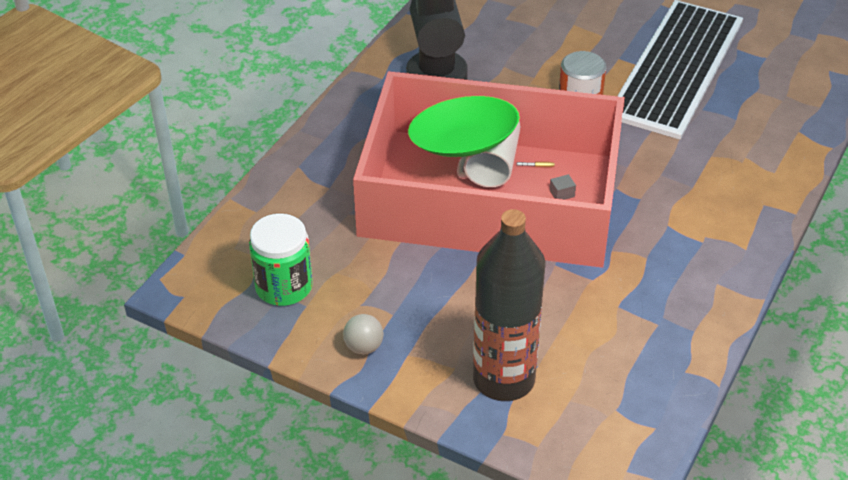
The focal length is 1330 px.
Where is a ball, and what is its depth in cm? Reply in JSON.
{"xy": [363, 334], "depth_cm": 184.8}
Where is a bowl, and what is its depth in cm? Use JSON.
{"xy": [464, 126], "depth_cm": 210.0}
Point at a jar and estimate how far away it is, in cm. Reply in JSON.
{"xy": [280, 259], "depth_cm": 188.2}
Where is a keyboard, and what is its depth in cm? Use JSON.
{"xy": [677, 68], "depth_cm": 231.4}
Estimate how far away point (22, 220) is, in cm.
253.9
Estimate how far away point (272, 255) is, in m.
1.875
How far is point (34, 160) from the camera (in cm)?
250.2
